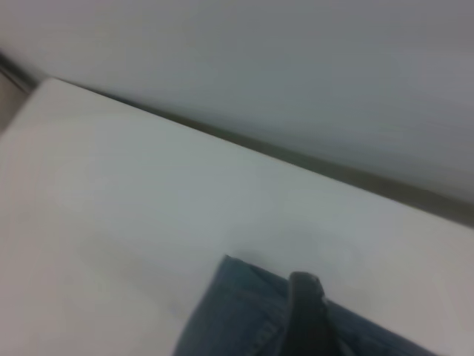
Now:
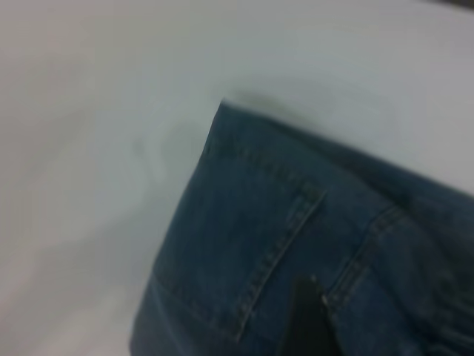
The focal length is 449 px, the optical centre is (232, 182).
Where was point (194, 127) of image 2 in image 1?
[207, 280]
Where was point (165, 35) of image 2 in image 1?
[191, 210]
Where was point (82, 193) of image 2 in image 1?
[113, 330]
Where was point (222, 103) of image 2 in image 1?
[230, 263]
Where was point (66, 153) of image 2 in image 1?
[104, 296]
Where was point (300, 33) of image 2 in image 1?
[288, 217]
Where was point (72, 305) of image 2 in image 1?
out of view
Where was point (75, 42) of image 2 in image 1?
[123, 210]
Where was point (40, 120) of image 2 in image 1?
[87, 268]
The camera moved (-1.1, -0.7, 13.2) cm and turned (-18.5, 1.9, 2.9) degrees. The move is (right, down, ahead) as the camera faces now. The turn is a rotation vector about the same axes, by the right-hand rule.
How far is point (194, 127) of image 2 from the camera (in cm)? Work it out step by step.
Same point in image 1: (207, 280)
Lens distortion: small
Without the rotation = (207, 280) rotated by (18.5, -1.9, -2.9) degrees = (194, 135)
Shift in y = 135 - 127 = 8 px, too small to triangulate
Estimated depth ≈ 40.3 cm
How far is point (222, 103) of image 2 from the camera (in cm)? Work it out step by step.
Same point in image 1: (230, 263)
Lens distortion: small
Without the rotation = (230, 263) rotated by (18.5, -1.9, -2.9) degrees = (215, 117)
Shift in y = 117 - 103 = 14 px
Pixels from centre = 117 - 182 = -65 px
Depth = (focal length × move down - pixels from centre × move ahead) / shift = (449 × (-0.7) - (-65) × 13.2) / 14 = (-314.3 - (-858)) / 14 = 543.7 / 14 = 38.8 cm
